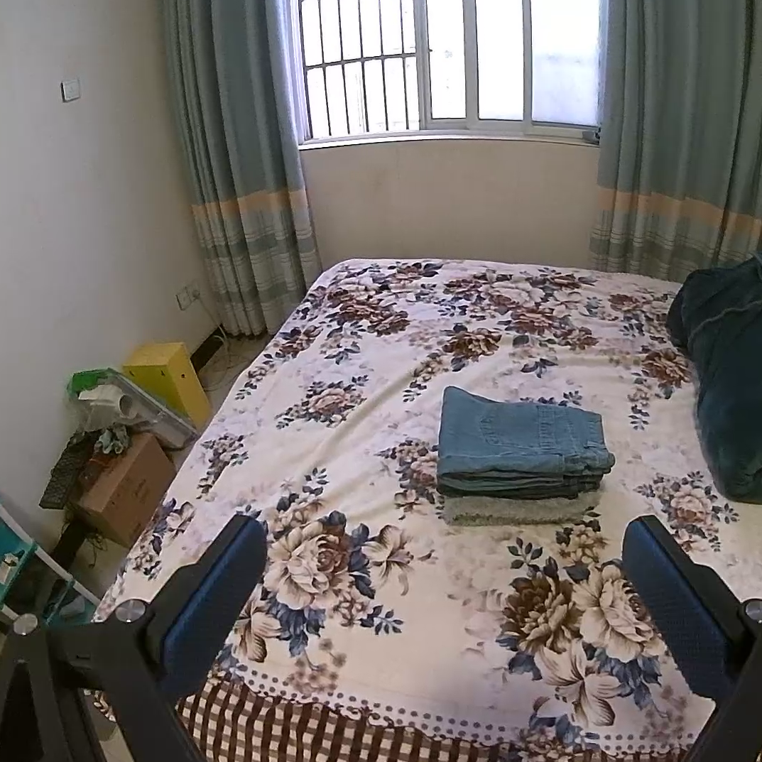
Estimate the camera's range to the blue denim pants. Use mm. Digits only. 794
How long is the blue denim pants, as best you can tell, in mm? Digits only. 315
